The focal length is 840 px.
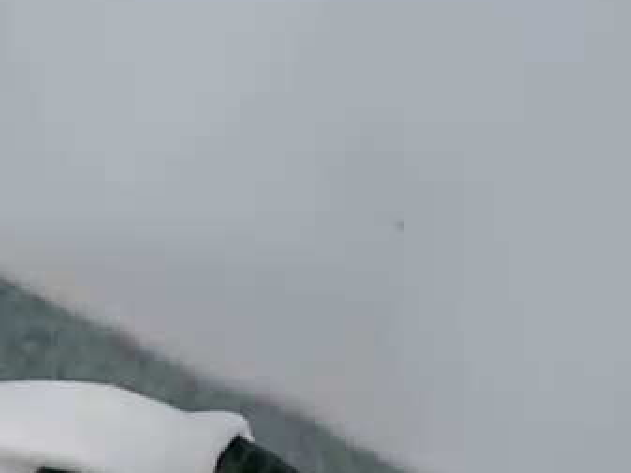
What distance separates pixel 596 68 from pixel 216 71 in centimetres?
12.5

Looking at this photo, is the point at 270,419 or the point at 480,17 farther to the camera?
the point at 270,419

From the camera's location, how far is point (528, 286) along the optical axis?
1.132 feet

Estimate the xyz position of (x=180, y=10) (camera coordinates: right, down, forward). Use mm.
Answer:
(-46, -76, 288)

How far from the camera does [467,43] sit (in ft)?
0.93

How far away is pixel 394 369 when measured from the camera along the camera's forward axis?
38.6 cm

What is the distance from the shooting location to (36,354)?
0.36 metres

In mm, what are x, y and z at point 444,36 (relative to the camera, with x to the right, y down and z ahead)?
(41, -64, 283)

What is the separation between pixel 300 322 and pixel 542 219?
0.370 feet

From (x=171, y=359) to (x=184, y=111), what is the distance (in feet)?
0.46

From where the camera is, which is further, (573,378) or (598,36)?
(573,378)

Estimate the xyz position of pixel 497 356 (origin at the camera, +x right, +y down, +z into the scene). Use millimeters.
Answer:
(79, 52, 373)

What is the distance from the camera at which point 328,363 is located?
1.277 feet

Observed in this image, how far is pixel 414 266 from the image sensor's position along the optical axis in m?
0.35

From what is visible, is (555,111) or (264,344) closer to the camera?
(555,111)

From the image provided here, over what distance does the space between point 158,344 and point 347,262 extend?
4.27 inches

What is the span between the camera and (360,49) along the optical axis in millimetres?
289

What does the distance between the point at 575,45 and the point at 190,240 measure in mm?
164

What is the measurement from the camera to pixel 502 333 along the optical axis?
36.4cm

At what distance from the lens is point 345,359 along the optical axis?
0.39 meters

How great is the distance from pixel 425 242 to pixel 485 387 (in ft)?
0.29
